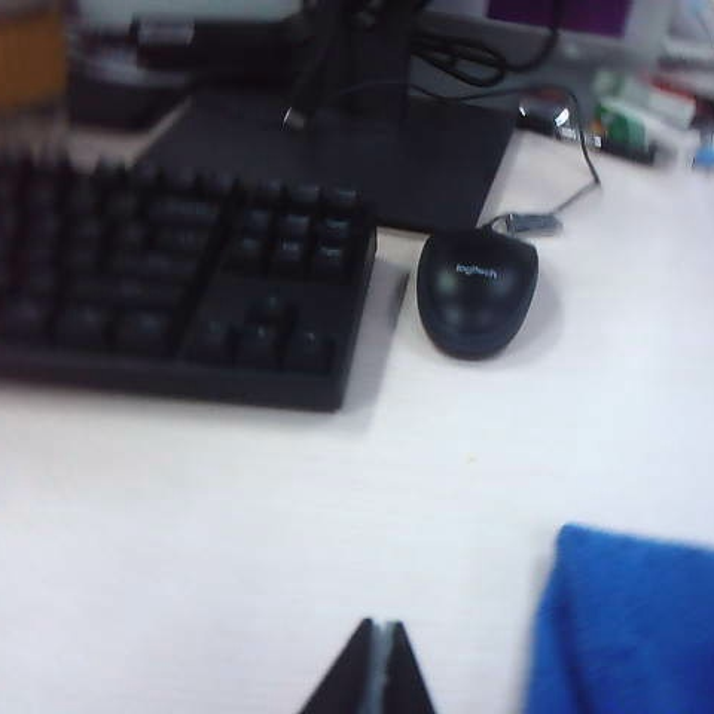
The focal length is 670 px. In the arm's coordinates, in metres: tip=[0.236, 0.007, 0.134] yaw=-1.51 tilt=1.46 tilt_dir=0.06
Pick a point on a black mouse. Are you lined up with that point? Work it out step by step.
Black mouse: at (478, 292)
Where the gripper would land if lowered straight down: below the picture
Gap right in the picture ≈ 0.024 m
Gap up in the picture ≈ 0.227 m
Picture right, in the arm's axes = (cos(yaw), sin(yaw)) = (cos(-1.51), sin(-1.51)) = (0.061, -0.998)
Picture up, in the arm's axes = (-sin(yaw), cos(yaw)) = (0.998, 0.061)
Move = gap right * picture right + gap up * picture up = 0.024 * (0.061, -0.998) + 0.227 * (0.998, 0.061) = (0.228, -0.010) m
Goal = tip + move = (0.236, 0.007) + (0.228, -0.010) = (0.464, -0.003) m
Distance to move = sqrt(0.228^2 + (-0.010)^2) = 0.228 m
Lined up (within 0.02 m)? 0.228 >= 0.02, so no
